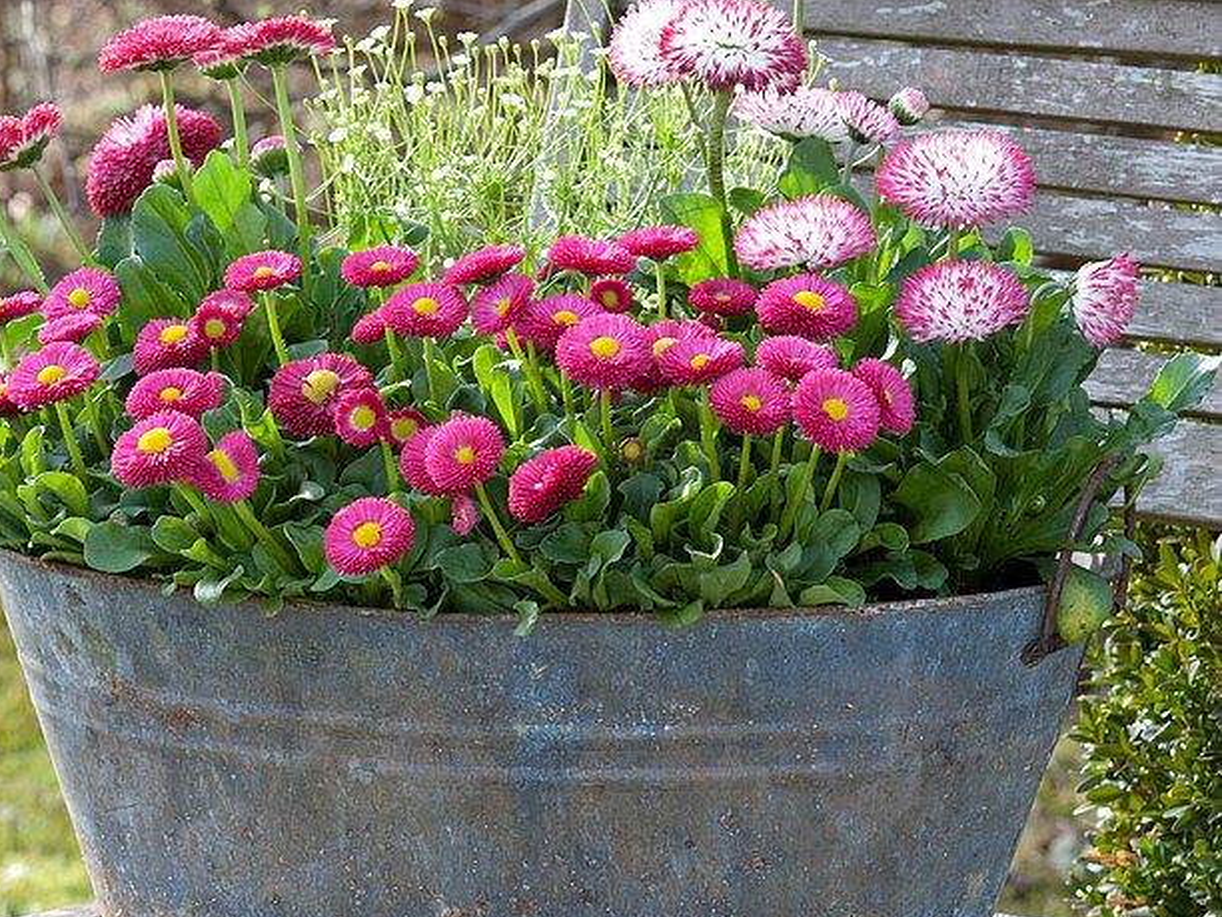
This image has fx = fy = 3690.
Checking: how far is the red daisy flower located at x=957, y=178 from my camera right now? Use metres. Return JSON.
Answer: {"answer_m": 1.366}
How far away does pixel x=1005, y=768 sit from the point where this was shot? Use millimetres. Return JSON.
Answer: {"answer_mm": 1357}
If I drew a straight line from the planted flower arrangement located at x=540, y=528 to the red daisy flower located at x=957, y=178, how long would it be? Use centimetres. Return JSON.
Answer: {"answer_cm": 20.7}
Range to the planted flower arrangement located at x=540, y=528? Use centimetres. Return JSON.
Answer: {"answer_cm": 131.8}
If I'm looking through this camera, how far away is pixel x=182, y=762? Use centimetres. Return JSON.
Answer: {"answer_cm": 135.5}
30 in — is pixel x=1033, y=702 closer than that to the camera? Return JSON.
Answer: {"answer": false}
